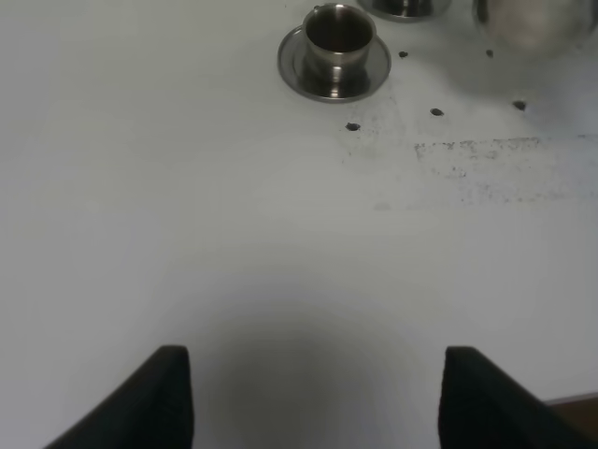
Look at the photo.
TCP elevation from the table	8.4in.
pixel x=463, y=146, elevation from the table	0.0in.
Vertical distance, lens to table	13.2in.
